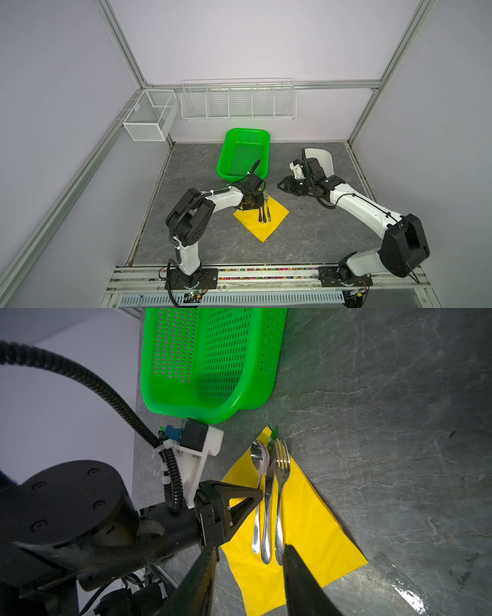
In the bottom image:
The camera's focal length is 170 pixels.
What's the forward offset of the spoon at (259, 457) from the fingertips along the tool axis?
Close to 6.6 in.

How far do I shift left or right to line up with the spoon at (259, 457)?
Roughly 0.7 in to the right for the spoon at (259, 457).

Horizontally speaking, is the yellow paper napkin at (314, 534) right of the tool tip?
yes

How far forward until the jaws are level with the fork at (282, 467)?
Around 5.9 in to go.

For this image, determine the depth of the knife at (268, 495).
That's 10.1 in.

